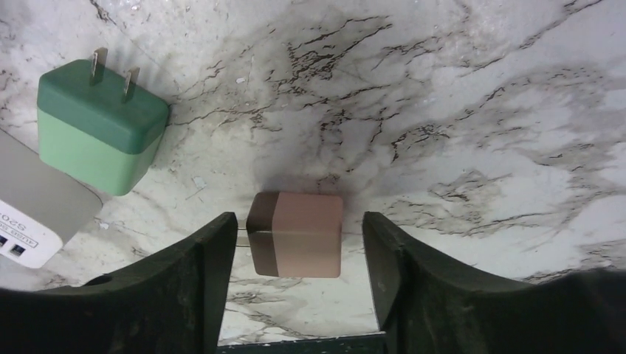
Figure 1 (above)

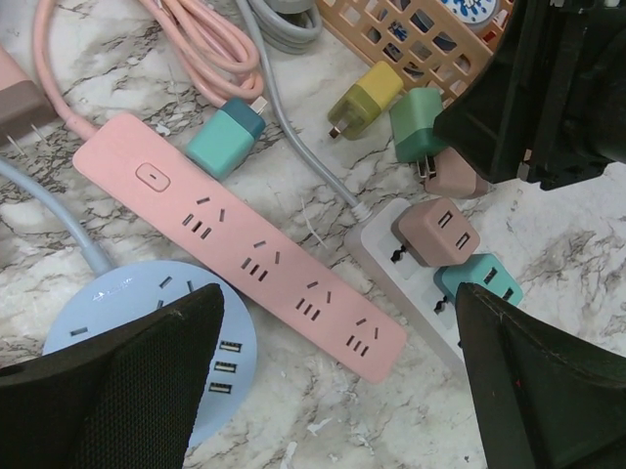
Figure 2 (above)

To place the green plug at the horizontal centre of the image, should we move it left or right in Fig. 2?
left
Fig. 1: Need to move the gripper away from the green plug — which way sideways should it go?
right
